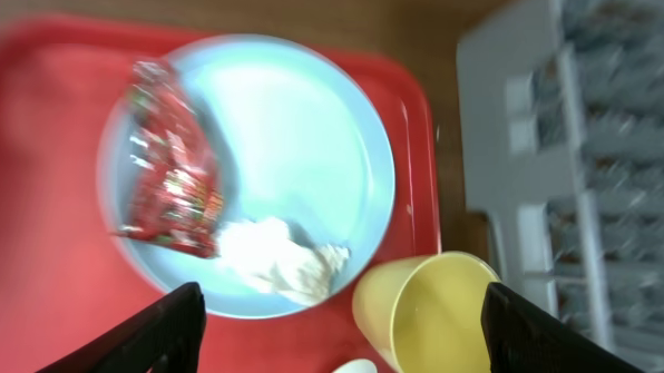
Query: Sideways bump of the wrapper with the gripper: trailing edge is right or left, camera view?
Result: right
Query: For the slowest grab of the wrapper, should the gripper parked at the right or left edge of the picture be used?
Result: right
Query: If pixel rows were numbered from the bottom of the photo upward, which of the white tissue or the wrapper would sit on a higher-numbered row?
Result: the wrapper
